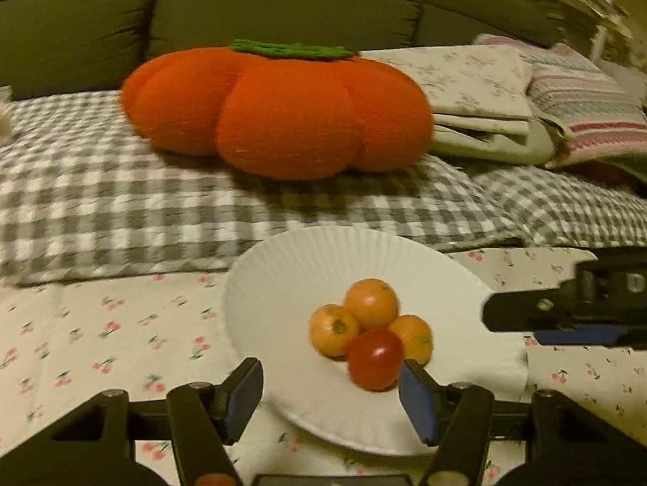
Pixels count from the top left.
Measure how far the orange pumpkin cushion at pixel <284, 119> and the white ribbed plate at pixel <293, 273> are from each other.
0.126m
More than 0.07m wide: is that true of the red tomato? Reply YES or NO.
NO
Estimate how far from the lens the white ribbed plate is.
0.295m
